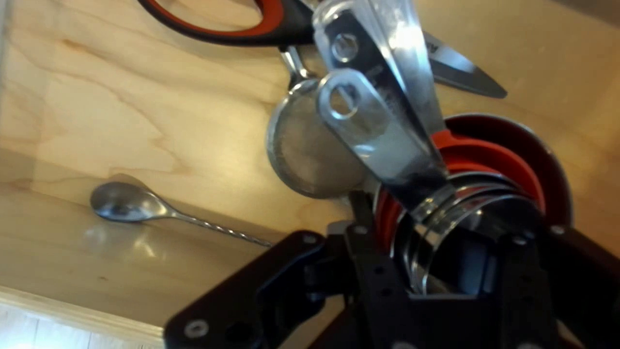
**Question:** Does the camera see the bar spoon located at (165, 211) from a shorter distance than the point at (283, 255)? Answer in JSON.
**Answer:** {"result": false}

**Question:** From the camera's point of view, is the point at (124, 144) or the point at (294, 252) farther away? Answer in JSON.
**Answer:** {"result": "point at (124, 144)"}

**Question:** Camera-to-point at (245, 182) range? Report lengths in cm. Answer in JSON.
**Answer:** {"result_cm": 23.8}

